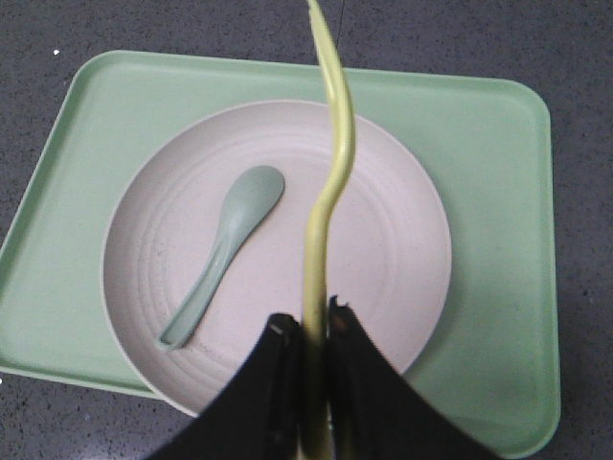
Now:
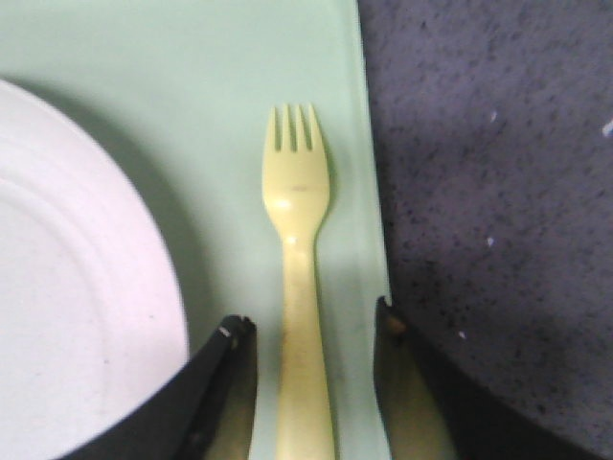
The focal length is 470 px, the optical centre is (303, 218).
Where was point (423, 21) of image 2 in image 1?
[585, 128]
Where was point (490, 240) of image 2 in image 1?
out of view
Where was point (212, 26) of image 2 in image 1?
[461, 110]
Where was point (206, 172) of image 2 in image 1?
[448, 184]
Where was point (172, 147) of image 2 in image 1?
[431, 167]
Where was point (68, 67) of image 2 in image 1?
[380, 117]
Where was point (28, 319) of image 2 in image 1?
[346, 237]
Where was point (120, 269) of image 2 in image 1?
[401, 221]
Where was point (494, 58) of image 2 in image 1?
out of view
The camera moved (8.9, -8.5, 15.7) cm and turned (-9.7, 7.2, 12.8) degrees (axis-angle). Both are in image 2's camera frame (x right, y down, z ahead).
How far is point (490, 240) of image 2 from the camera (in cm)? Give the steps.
Same point in image 1: out of view, so can't triangulate
Depth by eye ≈ 18.8 cm
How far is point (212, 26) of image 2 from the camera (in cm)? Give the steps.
Same point in image 1: (461, 110)
Lens distortion: small
With the camera's turn undone = (461, 110) rotated by (9.7, -7.2, -12.8) degrees = (368, 0)
Disparity in x = 368 − 212 = 156 px
Pixels from centre = 368 − 303 = 65 px
Depth = (focal length × move right − pixels from centre × move ahead) ÷ disparity = (470 × 8.9 − 65 × 15.7) ÷ 156 = (4183 − 1020.5) ÷ 156 = 3162.5 ÷ 156 = 20.3 cm
